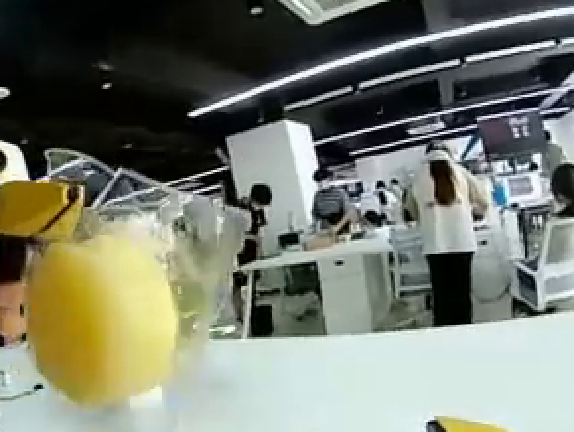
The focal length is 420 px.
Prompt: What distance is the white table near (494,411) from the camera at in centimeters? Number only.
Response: 59

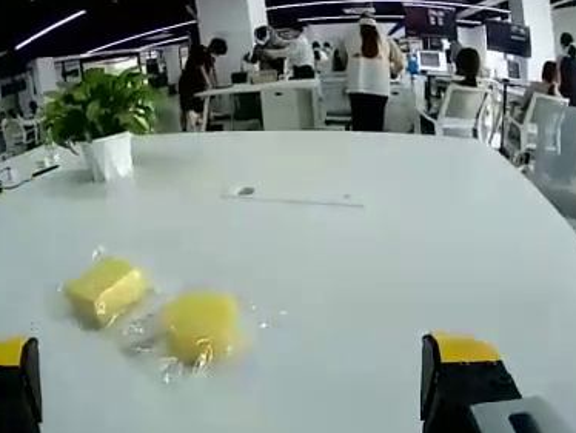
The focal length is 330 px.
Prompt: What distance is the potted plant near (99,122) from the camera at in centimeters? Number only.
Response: 72

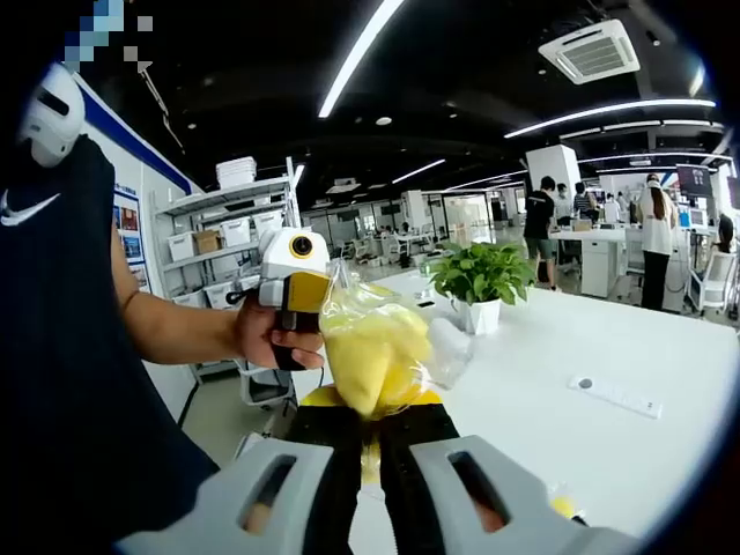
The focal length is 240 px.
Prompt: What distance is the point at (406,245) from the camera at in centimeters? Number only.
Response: 587

